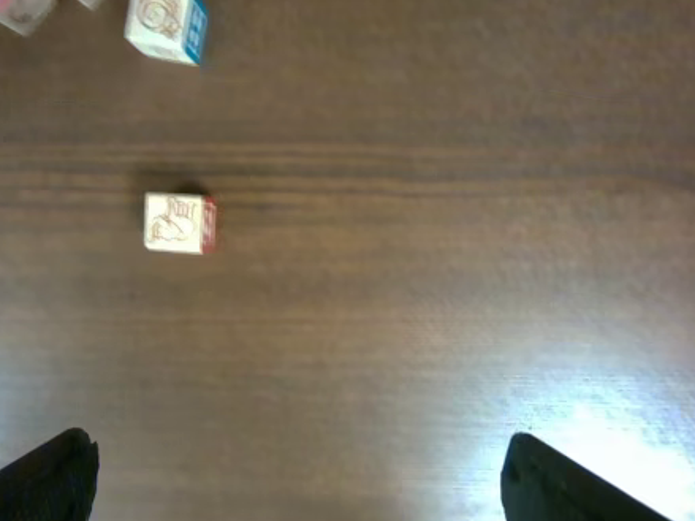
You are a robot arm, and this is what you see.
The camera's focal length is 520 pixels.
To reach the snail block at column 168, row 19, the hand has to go left.
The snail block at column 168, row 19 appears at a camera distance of 26 cm.
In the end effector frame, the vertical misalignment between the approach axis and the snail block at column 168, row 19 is 8 cm up.
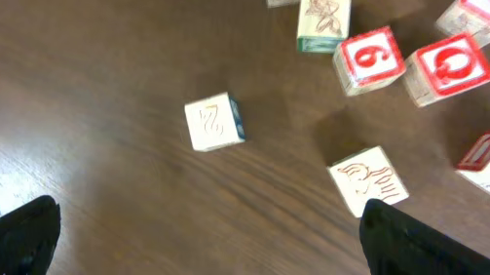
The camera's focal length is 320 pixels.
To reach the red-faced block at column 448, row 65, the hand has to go right.
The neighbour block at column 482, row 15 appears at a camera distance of 18 cm.
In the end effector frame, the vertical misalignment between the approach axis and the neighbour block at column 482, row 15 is 4 cm up.
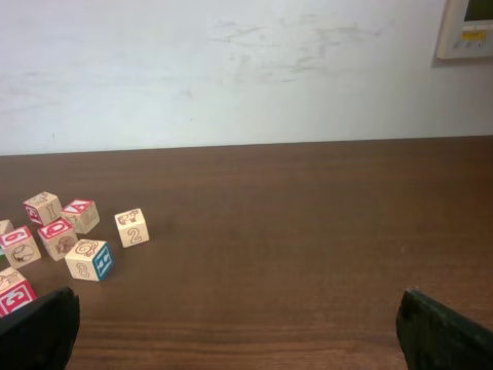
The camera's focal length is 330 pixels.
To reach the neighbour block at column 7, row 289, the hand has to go left.
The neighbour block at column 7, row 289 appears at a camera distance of 29 cm.
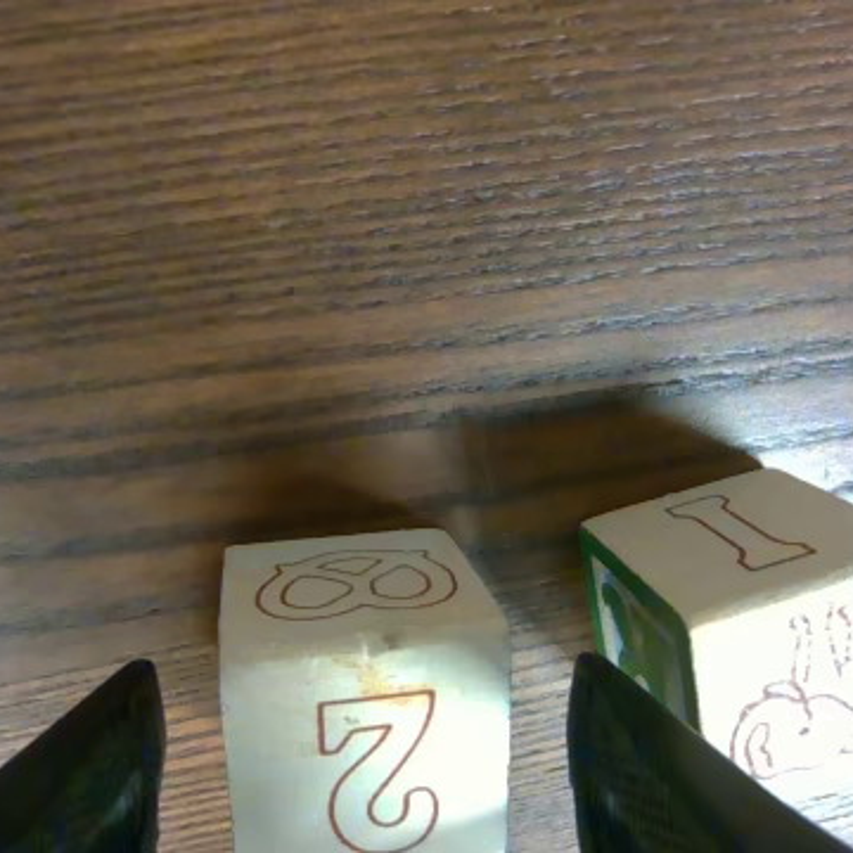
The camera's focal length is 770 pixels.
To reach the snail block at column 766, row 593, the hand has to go right.
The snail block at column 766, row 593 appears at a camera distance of 9 cm.
